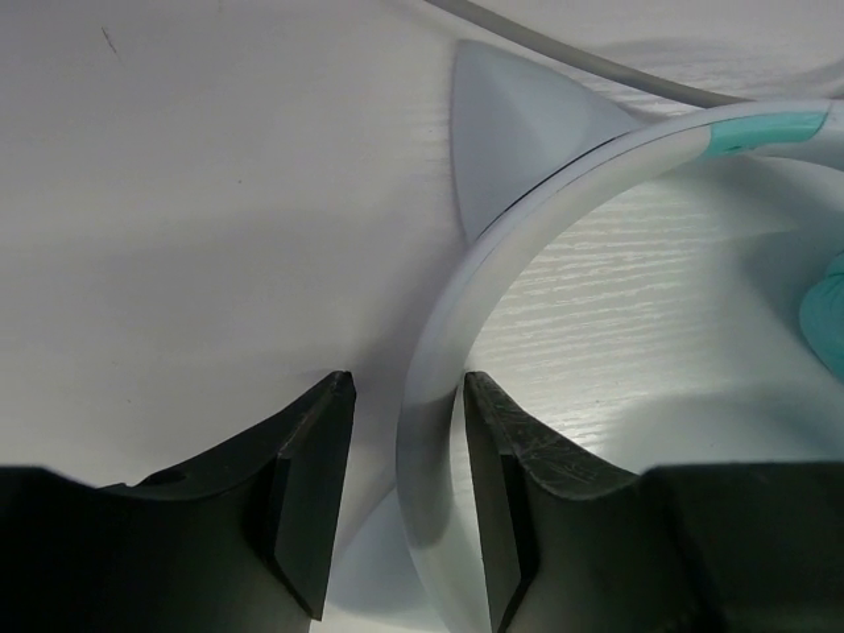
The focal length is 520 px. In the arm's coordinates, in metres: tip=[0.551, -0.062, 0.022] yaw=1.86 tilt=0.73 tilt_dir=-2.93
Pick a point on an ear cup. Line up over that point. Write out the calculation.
Ear cup: at (822, 309)
Going straight down, the gripper lands at: (405, 379)
Error right in the image ≈ 0.118 m
Error up in the image ≈ 0.020 m
Image right, in the arm's axes = (cos(yaw), sin(yaw)) = (cos(1.86), sin(1.86)) = (-0.285, 0.958)
Image up, in the arm's axes = (-sin(yaw), cos(yaw)) = (-0.958, -0.285)
Move = error right * image right + error up * image up = 0.118 * (-0.285, 0.958) + 0.020 * (-0.958, -0.285) = (-0.053, 0.107) m
New position = tip + move = (0.551, -0.062) + (-0.053, 0.107) = (0.498, 0.045) m
Length of the move = sqrt((-0.053)^2 + 0.107^2) = 0.119 m
Lined up before moving (within 0.02 m)? 0.119 >= 0.02, so no
